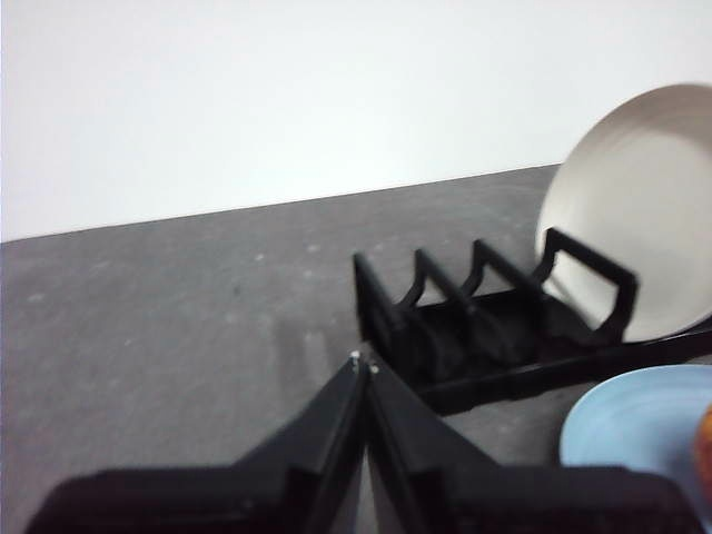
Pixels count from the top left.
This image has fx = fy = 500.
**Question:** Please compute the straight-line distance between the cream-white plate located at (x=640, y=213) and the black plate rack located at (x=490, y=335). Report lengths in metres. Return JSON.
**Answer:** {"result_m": 0.158}

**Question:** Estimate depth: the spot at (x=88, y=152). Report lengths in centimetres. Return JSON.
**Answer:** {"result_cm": 69.8}

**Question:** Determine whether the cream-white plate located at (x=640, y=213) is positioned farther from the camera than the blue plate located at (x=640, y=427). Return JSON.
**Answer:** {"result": true}

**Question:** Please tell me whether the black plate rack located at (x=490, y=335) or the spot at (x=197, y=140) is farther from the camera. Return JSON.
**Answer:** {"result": "spot at (x=197, y=140)"}

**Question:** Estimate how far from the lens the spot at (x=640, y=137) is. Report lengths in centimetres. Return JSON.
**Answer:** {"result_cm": 41.8}

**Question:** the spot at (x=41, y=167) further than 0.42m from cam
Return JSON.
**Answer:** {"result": true}

